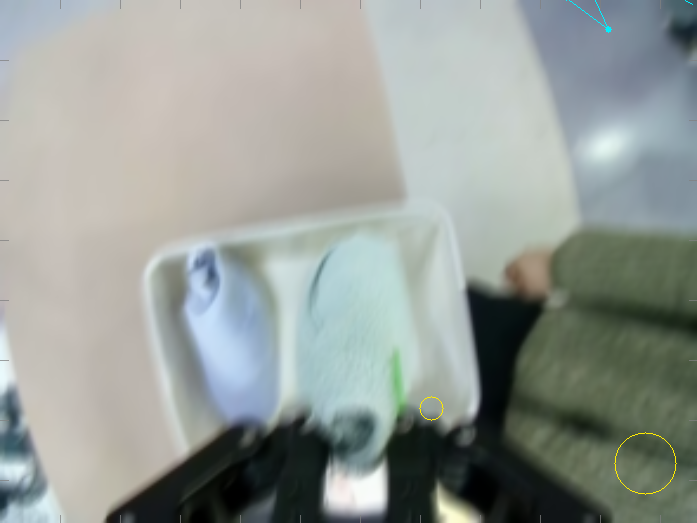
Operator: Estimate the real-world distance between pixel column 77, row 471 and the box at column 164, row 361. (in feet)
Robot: 1.1 feet
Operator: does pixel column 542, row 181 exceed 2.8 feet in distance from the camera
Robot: Yep
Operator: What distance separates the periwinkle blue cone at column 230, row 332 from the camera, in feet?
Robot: 1.0 feet
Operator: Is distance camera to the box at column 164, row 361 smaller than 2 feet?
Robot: Yep
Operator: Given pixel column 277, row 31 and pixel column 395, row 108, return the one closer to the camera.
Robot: Pixel column 277, row 31
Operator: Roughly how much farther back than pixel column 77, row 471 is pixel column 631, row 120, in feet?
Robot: 4.1 feet
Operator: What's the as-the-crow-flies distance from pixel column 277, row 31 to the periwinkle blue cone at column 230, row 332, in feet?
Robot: 1.4 feet
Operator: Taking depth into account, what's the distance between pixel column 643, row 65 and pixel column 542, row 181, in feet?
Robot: 4.4 feet
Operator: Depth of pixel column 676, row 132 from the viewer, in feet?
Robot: 5.6 feet
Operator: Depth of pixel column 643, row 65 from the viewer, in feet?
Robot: 5.6 feet
